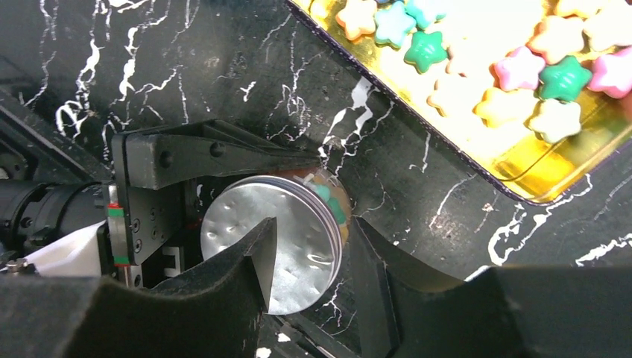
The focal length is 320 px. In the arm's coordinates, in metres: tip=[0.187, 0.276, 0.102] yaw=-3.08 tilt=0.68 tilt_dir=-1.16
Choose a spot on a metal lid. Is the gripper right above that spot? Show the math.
Metal lid: pixel (264, 197)
Spot straight below the gripper: (345, 180)
Offset right in the picture: about -0.033 m
Offset up in the picture: about 0.004 m
Picture right, in the arm's axes = (cos(yaw), sin(yaw)) = (cos(-3.08), sin(-3.08)) = (-0.998, -0.062)
Picture up, in the arm's axes = (-sin(yaw), cos(yaw)) = (0.062, -0.998)
Move = offset right * picture right + offset up * picture up = -0.033 * (-0.998, -0.062) + 0.004 * (0.062, -0.998) = (0.033, -0.002) m
Goal = tip + move = (0.187, 0.276) + (0.033, -0.002) = (0.220, 0.274) m
Length of the move = sqrt(0.033^2 + (-0.002)^2) = 0.033 m
Lined up (within 0.02 m)? 0.033 >= 0.02, so no
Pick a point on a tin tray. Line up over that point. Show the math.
Tin tray: pixel (532, 168)
Spot straight below the gripper: (345, 180)
Offset right in the picture: about 0.116 m
Offset up in the picture: about 0.015 m
Picture right, in the arm's axes = (cos(yaw), sin(yaw)) = (cos(-3.08), sin(-3.08)) = (-0.998, -0.062)
Picture up, in the arm's axes = (-sin(yaw), cos(yaw)) = (0.062, -0.998)
Move = offset right * picture right + offset up * picture up = 0.116 * (-0.998, -0.062) + 0.015 * (0.062, -0.998) = (-0.115, -0.022) m
Goal = tip + move = (0.187, 0.276) + (-0.115, -0.022) = (0.072, 0.254) m
Length of the move = sqrt((-0.115)^2 + (-0.022)^2) = 0.117 m
Lined up already (within 0.02 m)? 0.117 >= 0.02, so no
